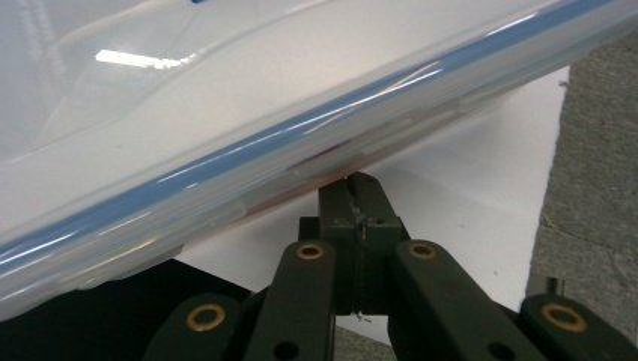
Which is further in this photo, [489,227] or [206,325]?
[489,227]

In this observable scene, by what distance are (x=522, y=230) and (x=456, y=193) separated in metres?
0.035

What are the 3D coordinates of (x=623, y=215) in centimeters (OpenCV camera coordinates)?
(77.2, 9.1, 82.2)

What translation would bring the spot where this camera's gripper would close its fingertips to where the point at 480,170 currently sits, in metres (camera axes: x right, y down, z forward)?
(0.070, -0.011, 0.047)

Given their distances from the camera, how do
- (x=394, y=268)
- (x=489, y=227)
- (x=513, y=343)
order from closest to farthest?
(x=513, y=343) < (x=394, y=268) < (x=489, y=227)

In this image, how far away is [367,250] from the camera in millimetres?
79

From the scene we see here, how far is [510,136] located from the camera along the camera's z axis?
16.4 centimetres

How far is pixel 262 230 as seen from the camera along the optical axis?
152mm

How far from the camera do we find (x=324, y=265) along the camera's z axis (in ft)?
0.225

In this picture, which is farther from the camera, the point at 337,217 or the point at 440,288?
the point at 337,217

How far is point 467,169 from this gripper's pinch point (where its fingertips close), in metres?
0.080

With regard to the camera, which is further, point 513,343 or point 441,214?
point 441,214

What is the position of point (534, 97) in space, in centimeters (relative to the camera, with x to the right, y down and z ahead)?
(11.3, -4.4, 17.0)

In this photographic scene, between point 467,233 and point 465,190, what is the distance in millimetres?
21

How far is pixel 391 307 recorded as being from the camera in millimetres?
77

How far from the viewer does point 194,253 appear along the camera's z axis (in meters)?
0.151

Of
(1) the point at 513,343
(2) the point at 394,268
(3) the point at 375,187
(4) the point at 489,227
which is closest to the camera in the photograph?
(1) the point at 513,343

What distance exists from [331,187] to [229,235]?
0.068 m

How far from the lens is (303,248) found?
7.5cm

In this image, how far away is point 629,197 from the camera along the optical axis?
2.734 ft

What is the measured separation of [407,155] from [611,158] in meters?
1.011

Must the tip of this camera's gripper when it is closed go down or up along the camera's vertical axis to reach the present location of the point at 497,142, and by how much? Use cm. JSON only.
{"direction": "up", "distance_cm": 2.6}

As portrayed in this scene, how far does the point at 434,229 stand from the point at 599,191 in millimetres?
960

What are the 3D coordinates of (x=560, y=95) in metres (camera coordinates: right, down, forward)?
(0.127, -0.044, 0.170)

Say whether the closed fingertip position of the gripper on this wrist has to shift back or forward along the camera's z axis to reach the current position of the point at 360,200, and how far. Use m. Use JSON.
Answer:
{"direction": "back", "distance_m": 0.021}

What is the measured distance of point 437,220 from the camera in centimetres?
15.3
